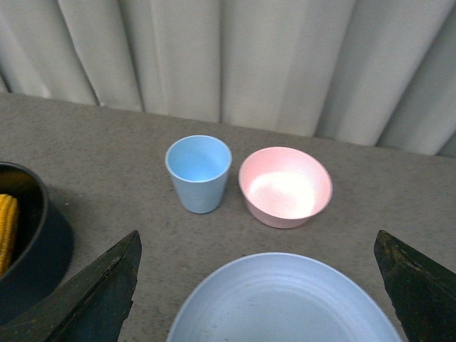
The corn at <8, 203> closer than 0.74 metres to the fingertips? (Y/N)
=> Y
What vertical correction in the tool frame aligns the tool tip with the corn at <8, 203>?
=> down by 0.129 metres
